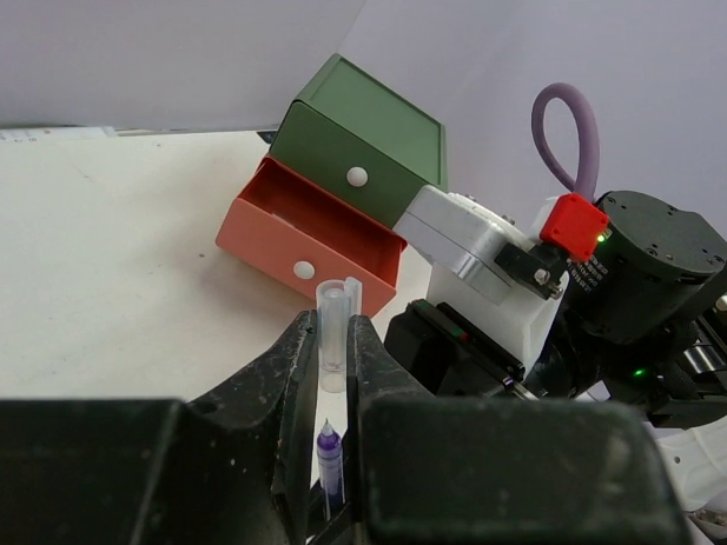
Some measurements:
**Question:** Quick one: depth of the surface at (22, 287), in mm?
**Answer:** 406 mm.

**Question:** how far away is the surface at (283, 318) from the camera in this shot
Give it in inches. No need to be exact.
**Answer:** The depth is 22 in.

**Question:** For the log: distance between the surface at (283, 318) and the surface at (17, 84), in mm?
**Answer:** The distance is about 399 mm.

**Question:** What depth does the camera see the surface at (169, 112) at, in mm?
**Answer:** That's 692 mm.

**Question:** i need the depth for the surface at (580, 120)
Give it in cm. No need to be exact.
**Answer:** I'd say 18 cm.

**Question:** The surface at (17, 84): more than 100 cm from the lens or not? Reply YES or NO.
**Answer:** NO

